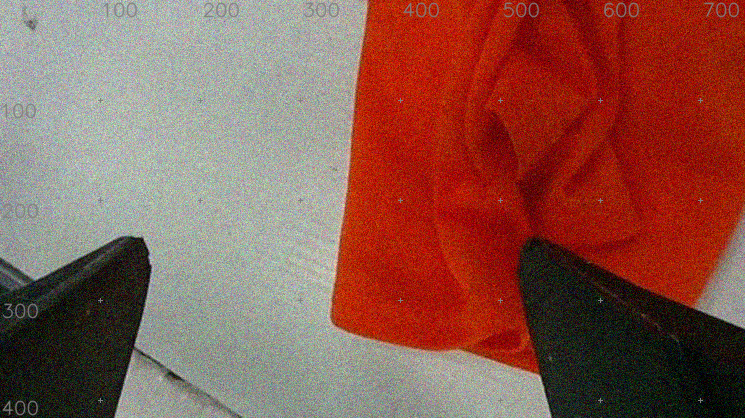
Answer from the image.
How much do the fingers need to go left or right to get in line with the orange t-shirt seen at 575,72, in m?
0.073m to the right, more or less.
